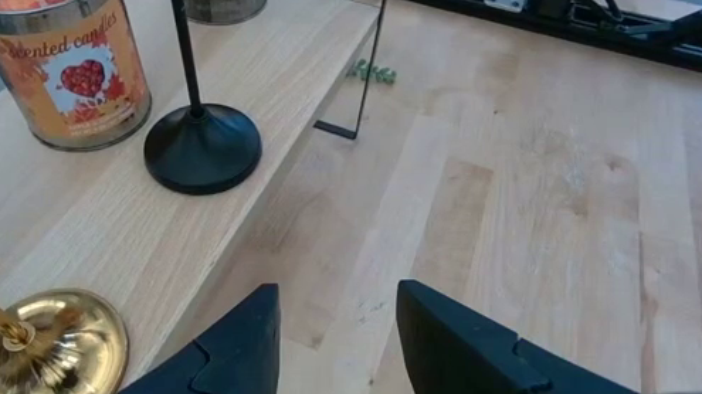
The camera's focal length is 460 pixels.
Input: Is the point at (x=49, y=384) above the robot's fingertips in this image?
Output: no
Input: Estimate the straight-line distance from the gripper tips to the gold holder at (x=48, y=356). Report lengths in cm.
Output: ~13 cm
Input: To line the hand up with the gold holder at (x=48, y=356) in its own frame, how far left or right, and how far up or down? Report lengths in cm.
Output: left by 11 cm, then down by 6 cm
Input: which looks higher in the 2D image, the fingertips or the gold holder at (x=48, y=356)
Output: the fingertips
